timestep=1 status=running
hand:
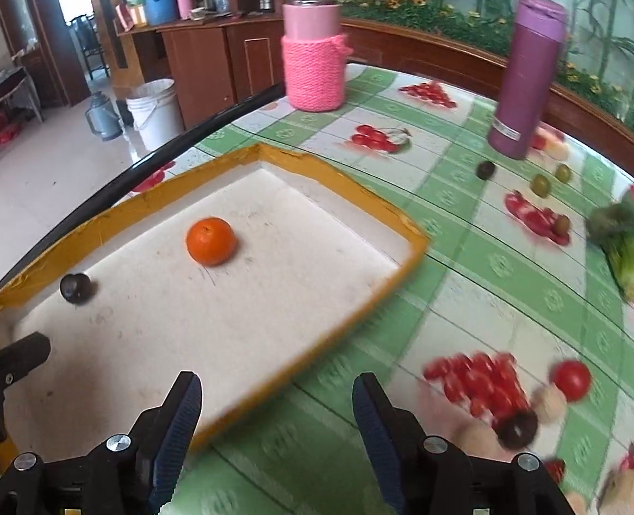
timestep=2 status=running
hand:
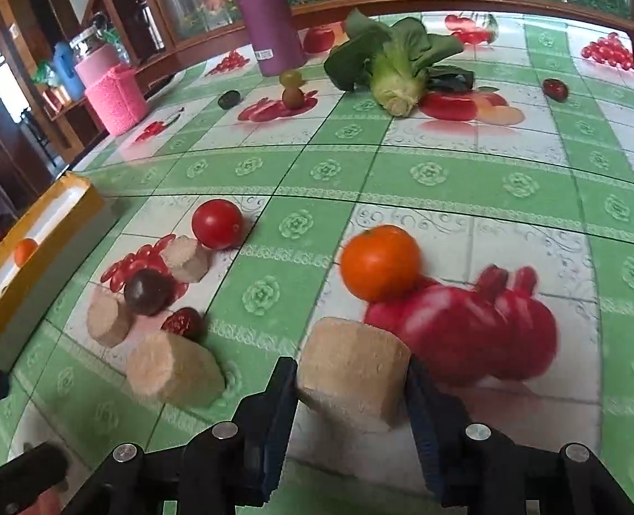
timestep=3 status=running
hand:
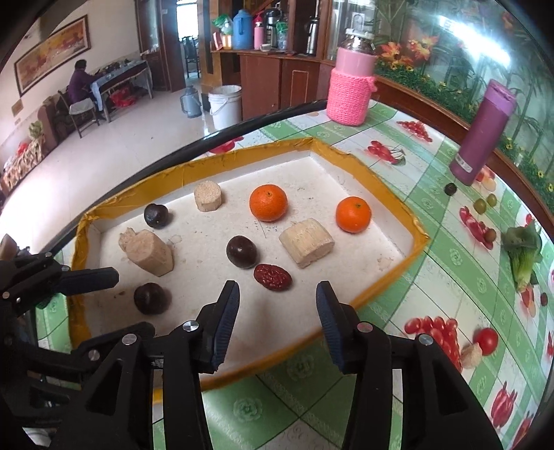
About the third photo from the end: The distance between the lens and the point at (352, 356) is 20 cm.
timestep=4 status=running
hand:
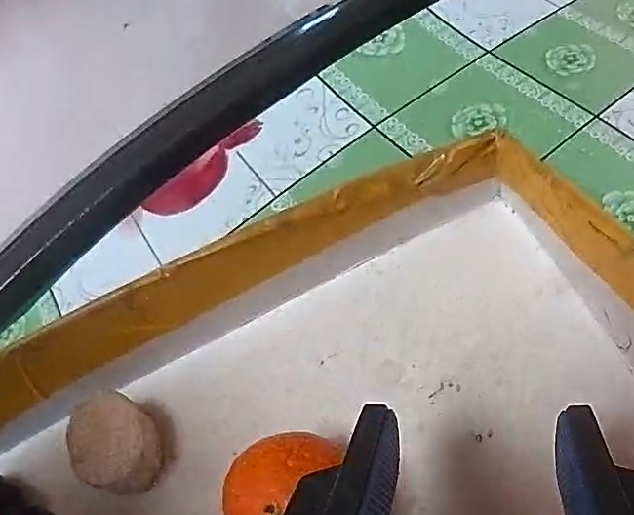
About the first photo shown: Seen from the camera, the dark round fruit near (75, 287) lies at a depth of 20 cm.
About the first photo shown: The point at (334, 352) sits 20 cm from the camera.
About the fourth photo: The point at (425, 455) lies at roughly 15 cm from the camera.
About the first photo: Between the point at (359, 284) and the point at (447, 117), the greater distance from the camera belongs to the point at (447, 117).
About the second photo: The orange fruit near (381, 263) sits 13 cm from the camera.
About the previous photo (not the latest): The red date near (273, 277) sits 16 cm from the camera.
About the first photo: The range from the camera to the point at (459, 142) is 38 cm.
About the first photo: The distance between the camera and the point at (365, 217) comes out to 24 cm.
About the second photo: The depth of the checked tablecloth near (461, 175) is 19 cm.
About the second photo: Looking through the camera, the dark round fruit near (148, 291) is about 18 cm away.
